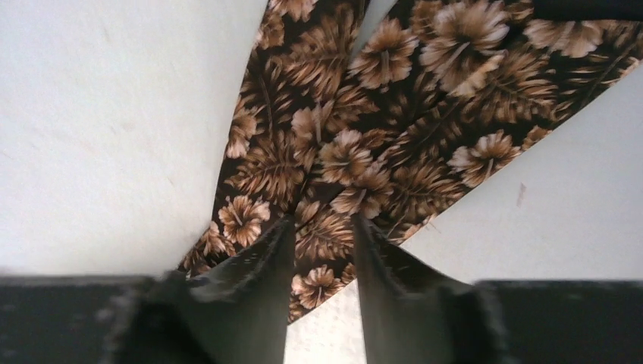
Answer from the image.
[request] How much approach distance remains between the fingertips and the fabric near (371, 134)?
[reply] About 14 millimeters
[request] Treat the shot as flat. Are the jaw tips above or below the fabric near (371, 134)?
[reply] Below
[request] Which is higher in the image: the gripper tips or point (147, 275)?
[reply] The gripper tips
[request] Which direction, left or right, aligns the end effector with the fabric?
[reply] Right
